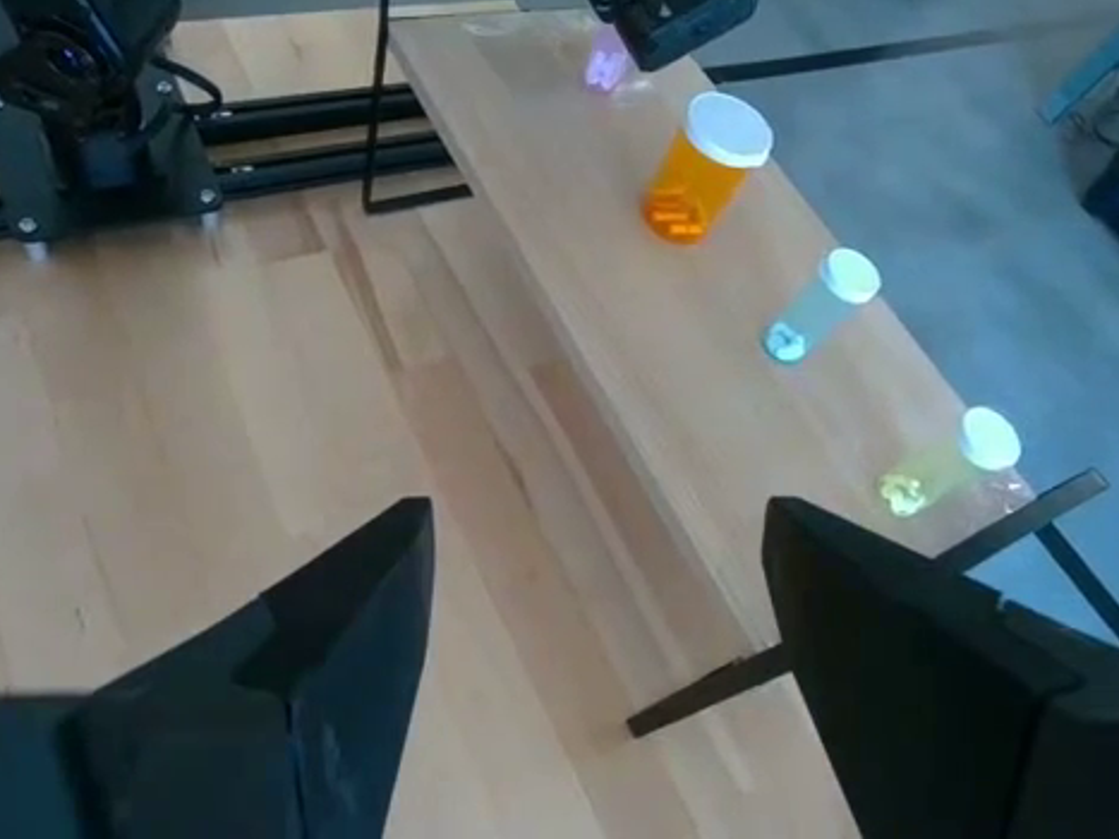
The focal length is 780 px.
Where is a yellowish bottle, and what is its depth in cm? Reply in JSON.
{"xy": [950, 466], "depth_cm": 33.5}
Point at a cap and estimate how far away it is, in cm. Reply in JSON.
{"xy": [854, 279], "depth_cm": 35.2}
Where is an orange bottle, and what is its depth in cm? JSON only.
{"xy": [724, 140], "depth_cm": 37.3}
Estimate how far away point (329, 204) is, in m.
0.565
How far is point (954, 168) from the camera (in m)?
2.314
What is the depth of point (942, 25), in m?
2.775
